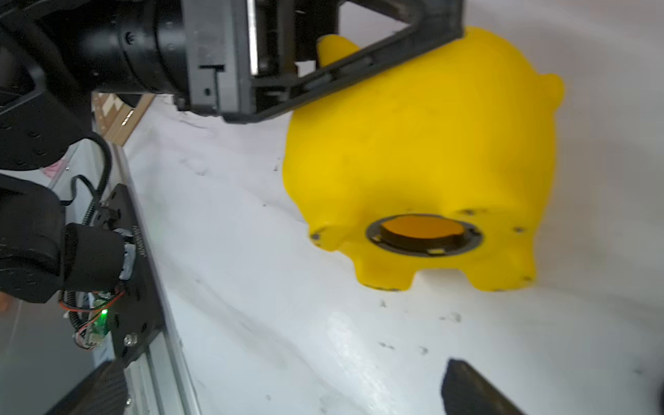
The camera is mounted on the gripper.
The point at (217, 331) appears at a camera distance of 27.6 cm.
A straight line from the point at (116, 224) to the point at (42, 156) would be 24.7 cm long.
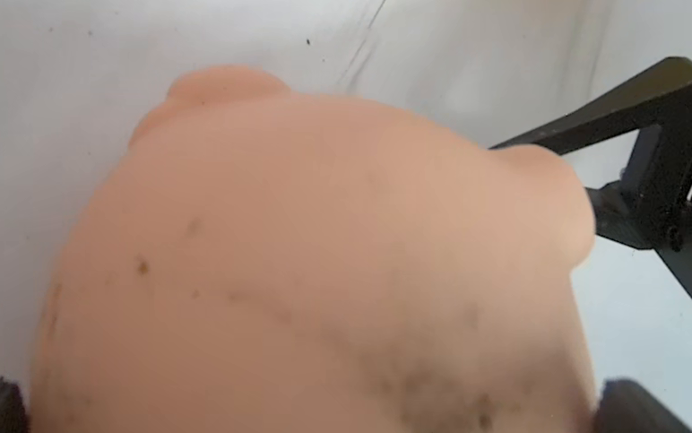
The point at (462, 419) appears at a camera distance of 8.7 cm.
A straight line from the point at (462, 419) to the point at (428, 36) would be 16.8 cm long.
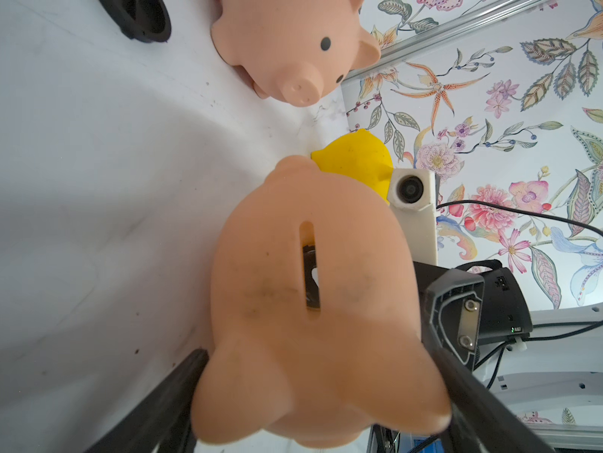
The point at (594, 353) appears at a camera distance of 22.9 cm.
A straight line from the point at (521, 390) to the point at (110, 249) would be 38.3 cm long.
